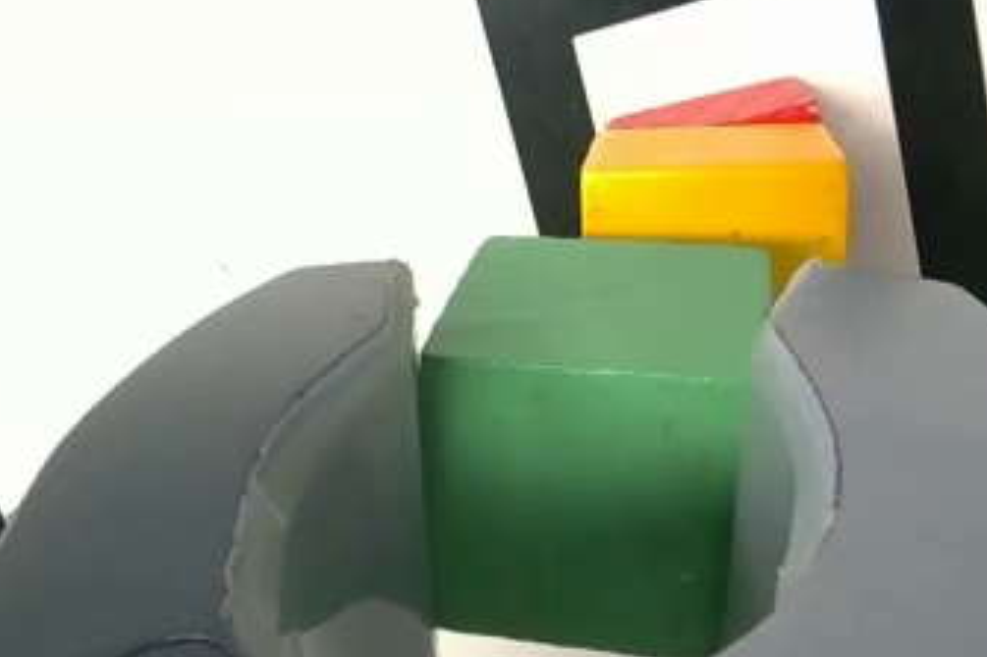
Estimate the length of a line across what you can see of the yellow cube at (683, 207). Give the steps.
True size ≈ 3.9 cm
Edges: (584, 207), (847, 207)
Size in pixels = 847 − 584 = 263 px
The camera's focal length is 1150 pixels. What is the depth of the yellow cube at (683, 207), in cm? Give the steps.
Depth = focal length × true size ÷ size in pixels = 1150 × 3.9 ÷ 263 = 17.1 cm
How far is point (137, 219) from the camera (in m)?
0.285
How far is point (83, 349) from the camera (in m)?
0.302
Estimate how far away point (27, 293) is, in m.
0.299
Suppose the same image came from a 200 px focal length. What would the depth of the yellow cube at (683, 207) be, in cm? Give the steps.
Depth = focal length × true size ÷ size in pixels = 200 × 3.9 ÷ 263 = 3.0 cm
